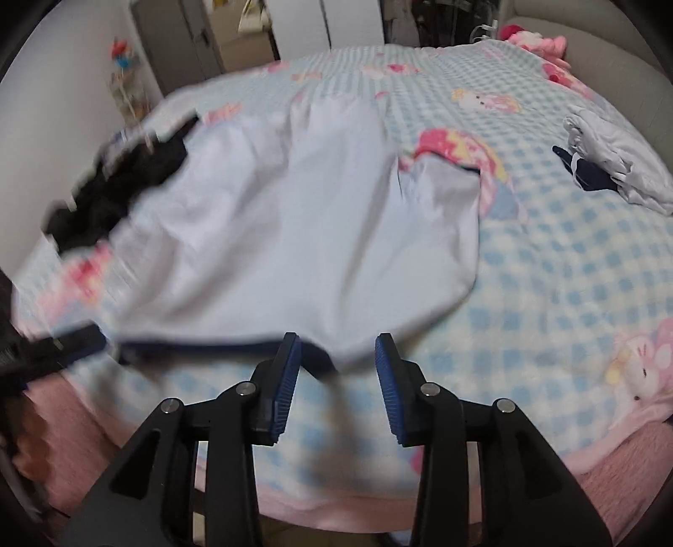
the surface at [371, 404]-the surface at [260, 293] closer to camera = The surface at [371, 404]
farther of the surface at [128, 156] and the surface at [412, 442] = The surface at [128, 156]
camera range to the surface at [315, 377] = 16.0 cm
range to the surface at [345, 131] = 34.5 cm
